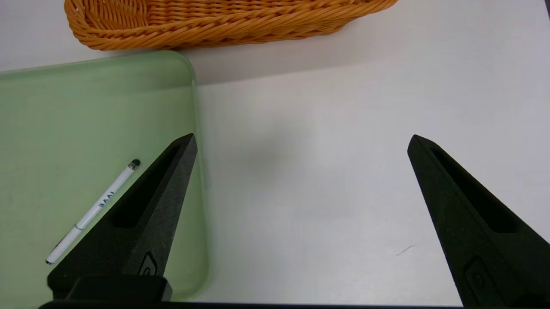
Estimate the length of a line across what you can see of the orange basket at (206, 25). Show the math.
True span ~ 26.7 cm
Opposite edges: (69, 25), (345, 25)
Apparent span = 345 - 69 = 276 px
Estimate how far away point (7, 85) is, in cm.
32.5
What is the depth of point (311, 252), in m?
0.290
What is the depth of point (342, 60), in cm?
31.9
